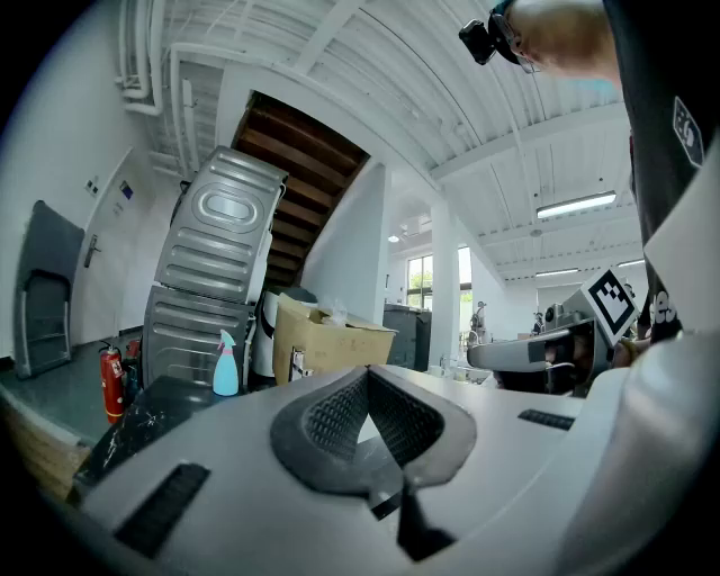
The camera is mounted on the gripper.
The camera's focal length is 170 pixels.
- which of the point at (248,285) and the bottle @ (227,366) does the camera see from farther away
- The point at (248,285) is further away.
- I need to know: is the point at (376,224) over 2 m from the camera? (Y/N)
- N.
